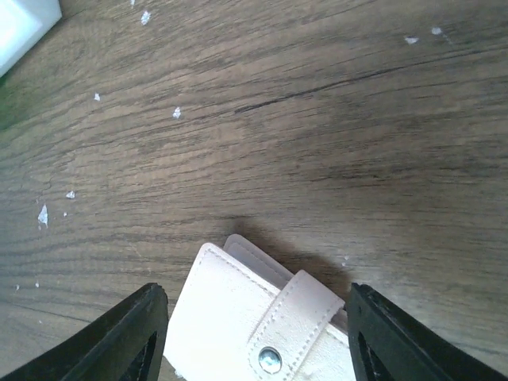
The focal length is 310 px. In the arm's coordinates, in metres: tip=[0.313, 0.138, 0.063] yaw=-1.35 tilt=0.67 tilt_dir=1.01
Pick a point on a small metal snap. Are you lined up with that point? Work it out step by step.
Small metal snap: pixel (271, 361)
Spot straight below the gripper: (301, 275)
Error right in the image ~ -0.009 m
Error up in the image ~ -0.034 m
Image right, in the arm's axes = (cos(yaw), sin(yaw)) = (cos(-1.35), sin(-1.35)) = (0.219, -0.976)
Image up, in the arm's axes = (-sin(yaw), cos(yaw)) = (0.976, 0.219)
Move = error right * image right + error up * image up = -0.009 * (0.219, -0.976) + (-0.034) * (0.976, 0.219) = (-0.035, 0.001) m
Goal = tip + move = (0.313, 0.138) + (-0.035, 0.001) = (0.278, 0.139) m
Length of the move = sqrt((-0.035)**2 + 0.001**2) = 0.035 m
Lined up (within 0.02 m)? 0.035 >= 0.02, so no
